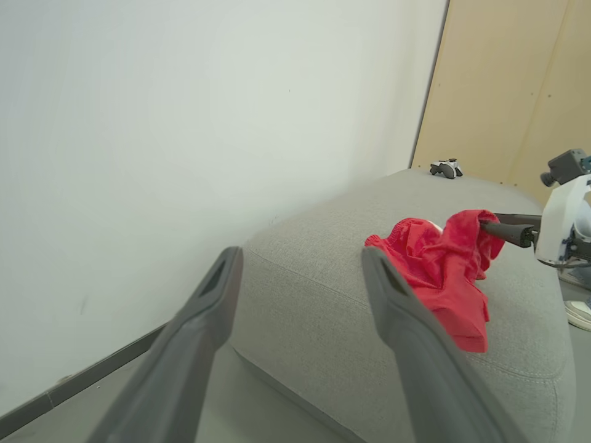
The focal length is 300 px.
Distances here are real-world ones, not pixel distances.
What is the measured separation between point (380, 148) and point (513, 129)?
626mm

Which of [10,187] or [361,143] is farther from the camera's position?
[361,143]

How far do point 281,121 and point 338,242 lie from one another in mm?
503

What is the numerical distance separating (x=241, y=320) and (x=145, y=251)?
290 millimetres

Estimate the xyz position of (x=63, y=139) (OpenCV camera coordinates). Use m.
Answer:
(-0.378, -0.133, 0.491)

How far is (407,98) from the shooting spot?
1.548 meters

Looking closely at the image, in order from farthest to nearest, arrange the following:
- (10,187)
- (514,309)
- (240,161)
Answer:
(240,161) > (10,187) > (514,309)

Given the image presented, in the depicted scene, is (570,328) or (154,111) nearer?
(154,111)

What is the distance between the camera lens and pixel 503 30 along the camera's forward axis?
4.189 feet

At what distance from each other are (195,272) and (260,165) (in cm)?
35.7

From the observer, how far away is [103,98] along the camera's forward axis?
52.0cm

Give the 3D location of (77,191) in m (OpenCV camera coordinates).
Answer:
(-0.381, -0.053, 0.527)

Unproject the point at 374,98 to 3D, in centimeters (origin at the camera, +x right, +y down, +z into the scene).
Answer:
(35.1, -54.5, 132.1)

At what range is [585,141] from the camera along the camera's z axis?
1192 mm

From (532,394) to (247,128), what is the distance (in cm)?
77.6

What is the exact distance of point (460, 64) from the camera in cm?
142.4

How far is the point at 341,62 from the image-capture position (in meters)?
1.054

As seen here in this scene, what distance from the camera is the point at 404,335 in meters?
0.073

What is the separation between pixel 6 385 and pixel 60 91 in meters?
0.508

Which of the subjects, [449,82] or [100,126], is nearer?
[100,126]

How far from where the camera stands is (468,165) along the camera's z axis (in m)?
1.513

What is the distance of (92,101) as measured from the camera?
1.669 ft

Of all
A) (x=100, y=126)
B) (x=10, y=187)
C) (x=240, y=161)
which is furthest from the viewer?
(x=240, y=161)
